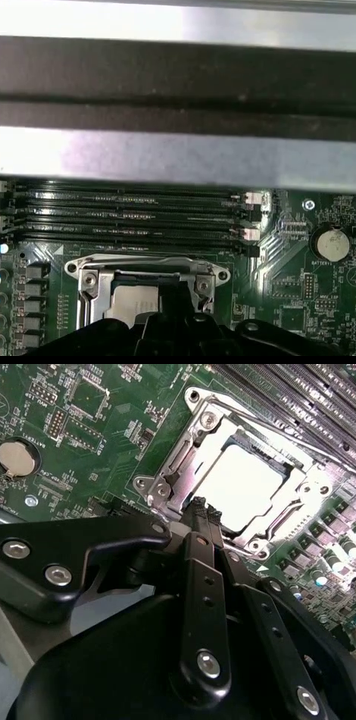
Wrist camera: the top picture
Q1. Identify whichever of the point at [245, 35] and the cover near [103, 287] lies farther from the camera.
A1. The point at [245, 35]

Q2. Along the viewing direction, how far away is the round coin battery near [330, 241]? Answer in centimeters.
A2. 18.9cm

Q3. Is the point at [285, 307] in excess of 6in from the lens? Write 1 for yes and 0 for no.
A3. 1

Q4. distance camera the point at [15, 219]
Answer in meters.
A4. 0.172m

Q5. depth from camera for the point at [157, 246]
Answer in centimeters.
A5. 18.5cm

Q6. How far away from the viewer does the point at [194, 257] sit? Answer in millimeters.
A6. 187mm

